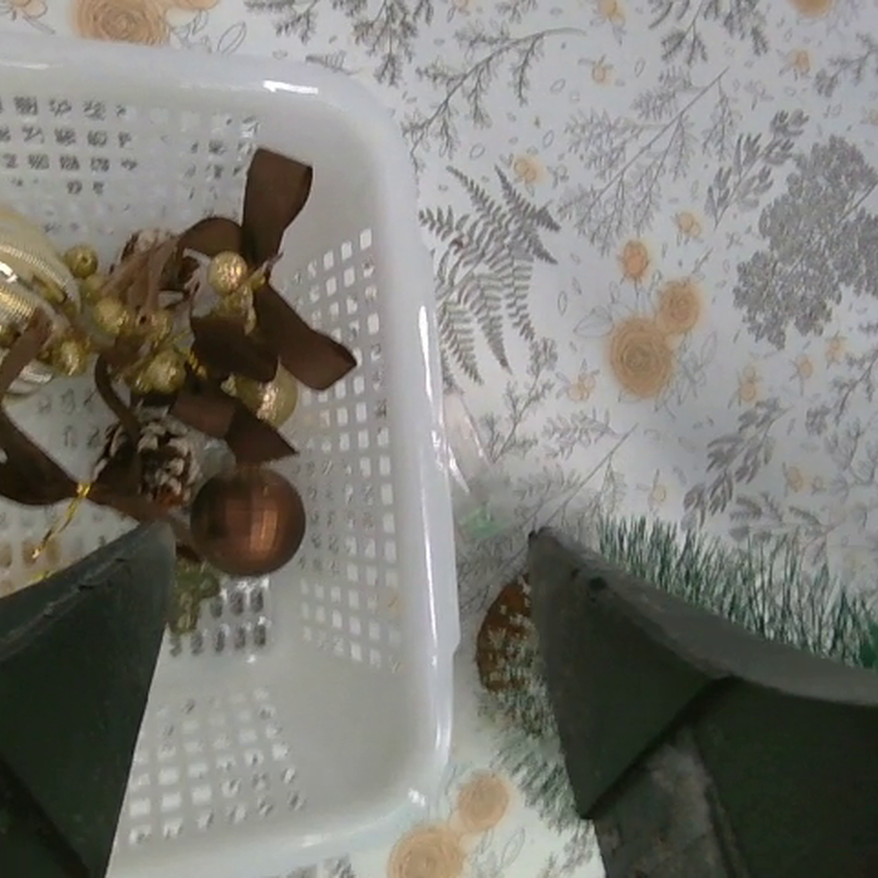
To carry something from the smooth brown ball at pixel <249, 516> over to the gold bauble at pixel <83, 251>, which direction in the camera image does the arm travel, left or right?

left

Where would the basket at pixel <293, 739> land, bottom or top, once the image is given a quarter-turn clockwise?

top

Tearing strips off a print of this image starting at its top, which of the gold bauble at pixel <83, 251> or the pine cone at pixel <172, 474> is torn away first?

the gold bauble

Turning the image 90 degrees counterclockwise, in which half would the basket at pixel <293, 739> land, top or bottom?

bottom

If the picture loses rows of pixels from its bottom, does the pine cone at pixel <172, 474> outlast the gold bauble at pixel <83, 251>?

no

